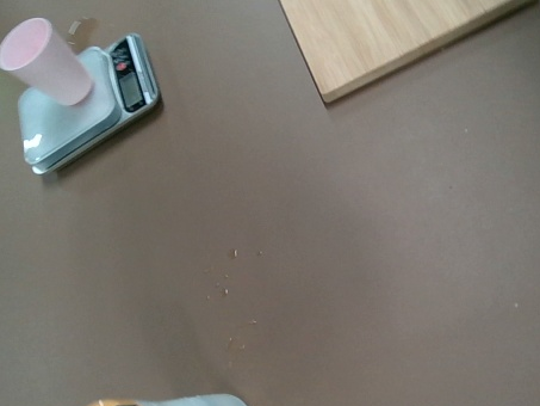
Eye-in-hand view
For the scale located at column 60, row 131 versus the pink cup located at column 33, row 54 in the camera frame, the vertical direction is down.
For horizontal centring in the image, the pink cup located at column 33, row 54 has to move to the right.
